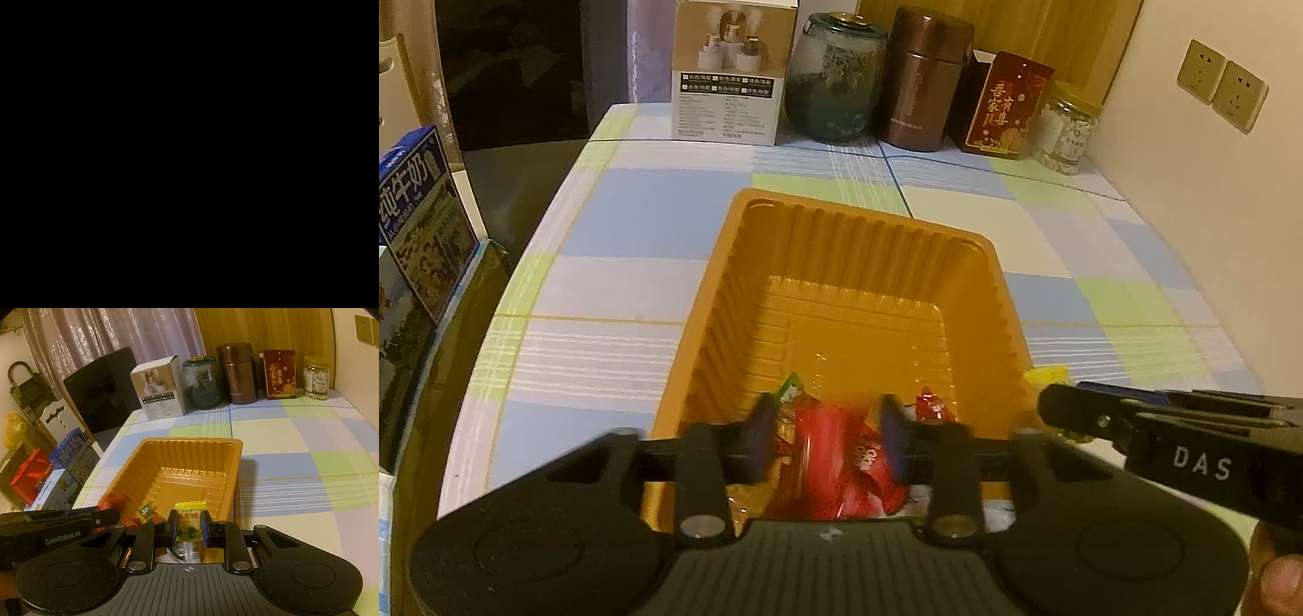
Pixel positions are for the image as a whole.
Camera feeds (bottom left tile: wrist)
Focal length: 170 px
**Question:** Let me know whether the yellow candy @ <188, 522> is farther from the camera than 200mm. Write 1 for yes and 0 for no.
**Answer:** 0

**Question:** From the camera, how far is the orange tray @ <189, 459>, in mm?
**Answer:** 356mm.

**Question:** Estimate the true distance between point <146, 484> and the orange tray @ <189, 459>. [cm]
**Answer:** 10.3cm.

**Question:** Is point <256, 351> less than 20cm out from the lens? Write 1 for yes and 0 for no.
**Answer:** 0

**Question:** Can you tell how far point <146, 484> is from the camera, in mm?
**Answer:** 358mm.

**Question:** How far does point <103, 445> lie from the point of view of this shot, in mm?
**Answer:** 967mm.

